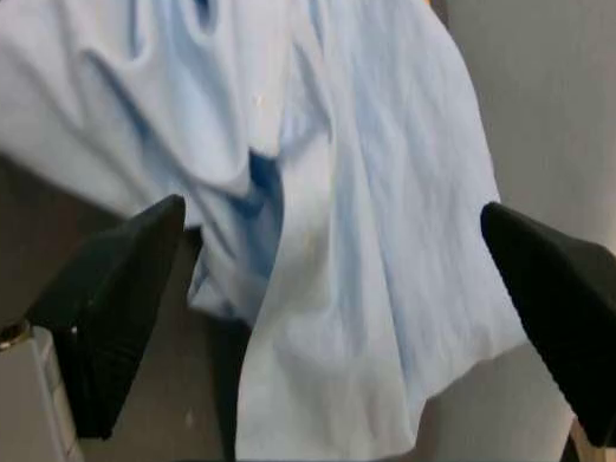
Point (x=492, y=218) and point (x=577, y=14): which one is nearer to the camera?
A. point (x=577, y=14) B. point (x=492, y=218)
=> B
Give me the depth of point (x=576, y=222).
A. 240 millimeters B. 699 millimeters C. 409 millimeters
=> C
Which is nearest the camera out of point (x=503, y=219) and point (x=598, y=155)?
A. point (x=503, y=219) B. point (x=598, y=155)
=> A
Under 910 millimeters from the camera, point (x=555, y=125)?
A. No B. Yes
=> B
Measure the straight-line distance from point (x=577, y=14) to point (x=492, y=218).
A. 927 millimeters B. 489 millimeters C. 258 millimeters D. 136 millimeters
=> B
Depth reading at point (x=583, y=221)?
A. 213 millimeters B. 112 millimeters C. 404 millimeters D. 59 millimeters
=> C
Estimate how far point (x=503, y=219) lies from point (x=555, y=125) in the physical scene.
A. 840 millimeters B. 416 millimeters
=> B
